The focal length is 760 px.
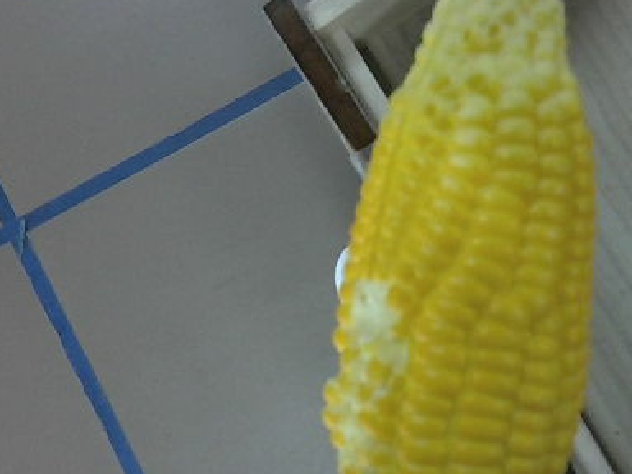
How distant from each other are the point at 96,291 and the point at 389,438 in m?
0.359

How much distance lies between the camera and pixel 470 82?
121 mm

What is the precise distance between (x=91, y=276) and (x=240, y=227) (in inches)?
3.64

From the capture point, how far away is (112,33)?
0.458 meters

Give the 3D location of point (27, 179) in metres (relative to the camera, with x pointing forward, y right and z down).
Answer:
(0.464, -0.168, -0.034)

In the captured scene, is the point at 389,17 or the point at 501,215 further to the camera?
the point at 389,17

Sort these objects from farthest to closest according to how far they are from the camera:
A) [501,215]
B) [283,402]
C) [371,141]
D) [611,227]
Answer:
[283,402], [611,227], [371,141], [501,215]

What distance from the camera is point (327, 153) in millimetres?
436

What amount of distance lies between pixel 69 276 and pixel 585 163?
387 mm

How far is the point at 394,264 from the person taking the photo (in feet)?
0.405

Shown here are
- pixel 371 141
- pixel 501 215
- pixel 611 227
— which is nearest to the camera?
pixel 501 215

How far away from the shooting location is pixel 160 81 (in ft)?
1.486

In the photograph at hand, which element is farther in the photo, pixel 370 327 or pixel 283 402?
pixel 283 402

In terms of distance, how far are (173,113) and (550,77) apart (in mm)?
356

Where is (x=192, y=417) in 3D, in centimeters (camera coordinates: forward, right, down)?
(44.5, -7.0, 10.4)

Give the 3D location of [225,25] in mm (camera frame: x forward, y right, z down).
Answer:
(448, -52, -122)

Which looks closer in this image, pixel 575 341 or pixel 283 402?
pixel 575 341

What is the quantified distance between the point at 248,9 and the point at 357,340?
35.4 cm

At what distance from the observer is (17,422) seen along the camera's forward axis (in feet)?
1.513

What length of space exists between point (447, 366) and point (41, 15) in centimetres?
41.9

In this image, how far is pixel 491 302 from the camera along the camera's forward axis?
0.118 meters

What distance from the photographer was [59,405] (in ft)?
1.501

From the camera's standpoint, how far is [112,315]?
17.87 inches
